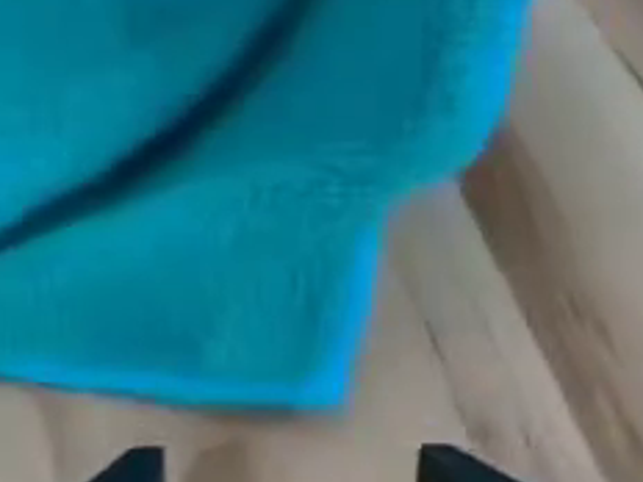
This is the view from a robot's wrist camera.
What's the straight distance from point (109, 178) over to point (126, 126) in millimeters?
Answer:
12 millimeters
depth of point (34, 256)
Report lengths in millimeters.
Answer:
191 millimeters
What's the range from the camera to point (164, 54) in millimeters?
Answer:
207 millimeters
